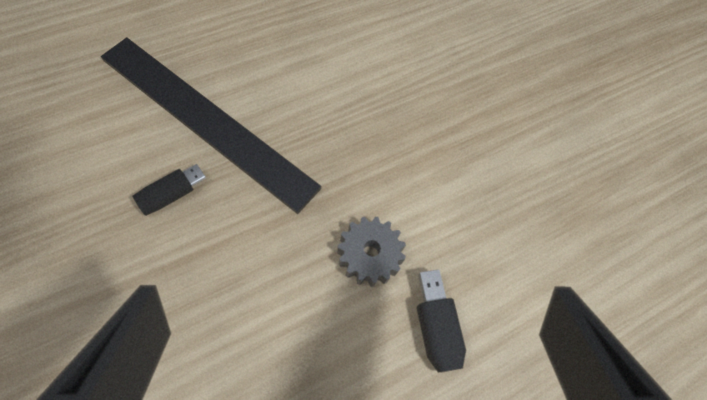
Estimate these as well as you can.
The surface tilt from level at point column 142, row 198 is 5 deg.
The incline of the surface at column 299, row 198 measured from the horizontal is 0 deg.
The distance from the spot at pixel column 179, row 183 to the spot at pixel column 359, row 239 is 79 millimetres.
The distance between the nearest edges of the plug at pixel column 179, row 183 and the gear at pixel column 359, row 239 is 64 millimetres.
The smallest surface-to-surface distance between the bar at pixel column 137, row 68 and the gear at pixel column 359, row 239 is 21 millimetres.
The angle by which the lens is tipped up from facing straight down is 23 deg.
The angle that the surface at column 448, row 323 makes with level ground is 0 deg.
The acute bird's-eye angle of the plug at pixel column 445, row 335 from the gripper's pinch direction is 80 deg.
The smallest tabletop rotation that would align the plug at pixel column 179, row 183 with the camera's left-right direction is 36 deg.
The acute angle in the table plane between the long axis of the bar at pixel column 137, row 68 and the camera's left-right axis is 38 deg.
